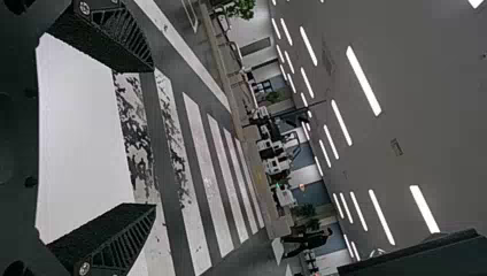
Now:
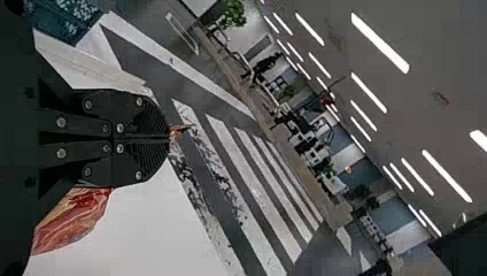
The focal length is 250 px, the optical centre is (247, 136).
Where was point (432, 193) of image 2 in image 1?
[366, 229]
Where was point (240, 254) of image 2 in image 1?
[172, 235]
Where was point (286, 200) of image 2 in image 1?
[235, 198]
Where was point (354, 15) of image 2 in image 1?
[350, 48]
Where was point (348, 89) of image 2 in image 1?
[325, 113]
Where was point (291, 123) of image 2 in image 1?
[263, 128]
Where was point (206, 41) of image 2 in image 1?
[207, 22]
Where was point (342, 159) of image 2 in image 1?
[300, 176]
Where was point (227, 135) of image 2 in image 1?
[198, 119]
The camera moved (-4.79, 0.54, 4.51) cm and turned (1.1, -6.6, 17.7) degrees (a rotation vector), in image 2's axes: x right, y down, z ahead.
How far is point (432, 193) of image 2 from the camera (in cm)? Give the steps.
Same point in image 1: (366, 229)
Lens distortion: small
Corrected for the turn = (366, 229) rotated by (-1.1, 6.6, -17.7) degrees = (430, 193)
Parallax in x = 430 − 432 = -2 px, too small to triangulate
Depth ≈ 710.7 cm
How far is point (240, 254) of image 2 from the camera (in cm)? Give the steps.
Same point in image 1: (172, 235)
Lens distortion: small
Corrected for the turn = (172, 235) rotated by (-1.1, 6.6, -17.7) degrees = (235, 252)
Parallax in x = 235 − 240 = -5 px, too small to triangulate
Depth ≈ 205.3 cm
